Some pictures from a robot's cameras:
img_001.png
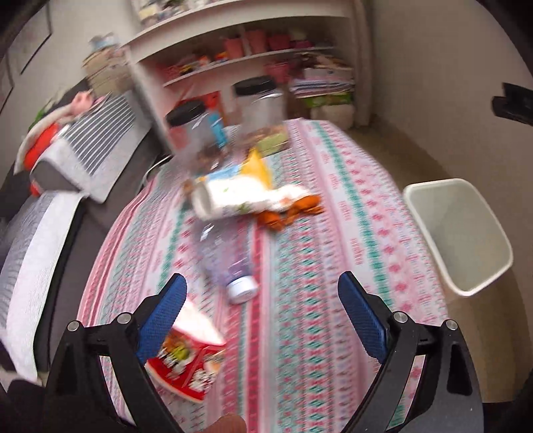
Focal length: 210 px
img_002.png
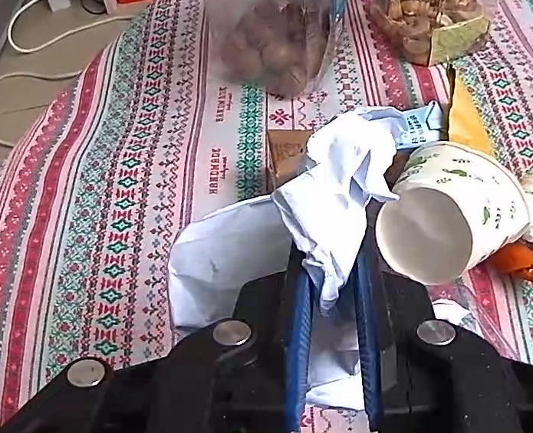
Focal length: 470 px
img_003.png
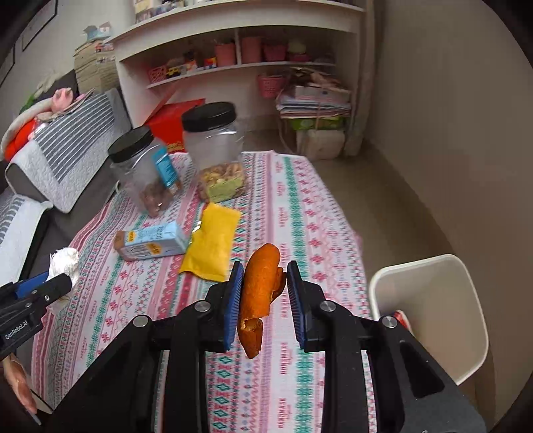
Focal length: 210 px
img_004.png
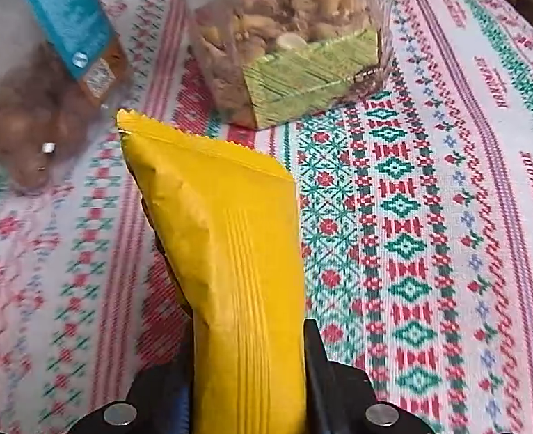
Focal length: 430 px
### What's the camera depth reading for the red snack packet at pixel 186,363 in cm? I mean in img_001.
Depth: 16.2 cm.

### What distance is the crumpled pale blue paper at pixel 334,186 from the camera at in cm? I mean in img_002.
10.6 cm.

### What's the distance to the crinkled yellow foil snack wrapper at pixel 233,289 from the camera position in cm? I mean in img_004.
Its depth is about 8.7 cm.

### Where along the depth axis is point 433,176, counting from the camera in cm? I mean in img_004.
Looks like 17.9 cm.

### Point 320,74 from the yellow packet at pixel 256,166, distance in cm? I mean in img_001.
Straight line: 76.0 cm.

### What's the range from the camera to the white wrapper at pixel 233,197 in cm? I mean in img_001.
25.7 cm or so.

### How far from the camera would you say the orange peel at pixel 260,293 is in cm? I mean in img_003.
I'd estimate 9.2 cm.

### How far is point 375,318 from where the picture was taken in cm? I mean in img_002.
Looks like 8.4 cm.

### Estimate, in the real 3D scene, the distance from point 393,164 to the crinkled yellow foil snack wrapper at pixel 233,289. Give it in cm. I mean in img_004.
The distance is about 12.3 cm.

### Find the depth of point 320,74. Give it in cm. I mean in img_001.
That's 74.1 cm.

